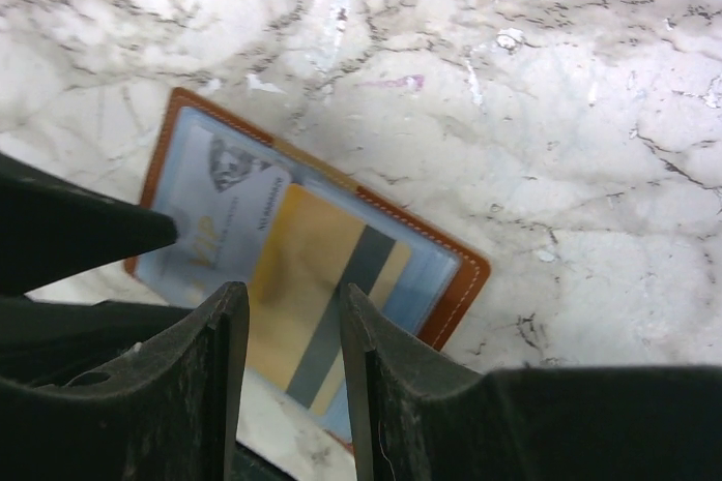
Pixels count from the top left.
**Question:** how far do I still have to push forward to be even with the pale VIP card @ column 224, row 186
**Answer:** Approximately 63 mm.

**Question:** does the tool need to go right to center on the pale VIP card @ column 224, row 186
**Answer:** No.

